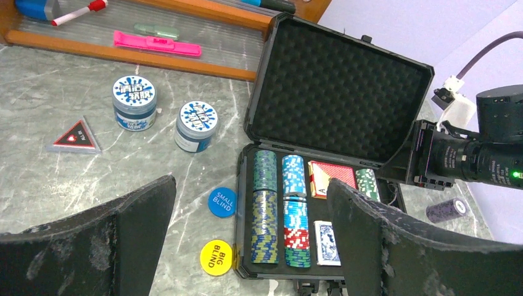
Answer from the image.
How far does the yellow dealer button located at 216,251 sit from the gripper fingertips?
29.4 cm
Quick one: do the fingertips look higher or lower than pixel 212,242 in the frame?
higher
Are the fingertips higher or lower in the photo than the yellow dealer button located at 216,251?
higher
